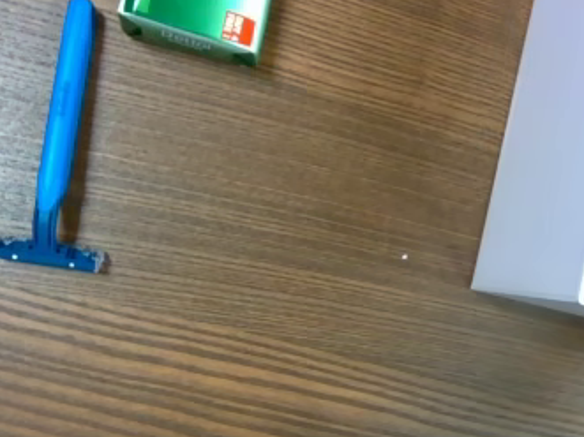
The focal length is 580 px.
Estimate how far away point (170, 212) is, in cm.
25.8
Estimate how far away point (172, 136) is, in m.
0.256
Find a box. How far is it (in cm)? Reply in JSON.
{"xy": [205, 16], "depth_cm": 23.2}
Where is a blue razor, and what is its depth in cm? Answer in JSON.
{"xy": [39, 251], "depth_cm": 23.8}
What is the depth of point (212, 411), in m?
0.268
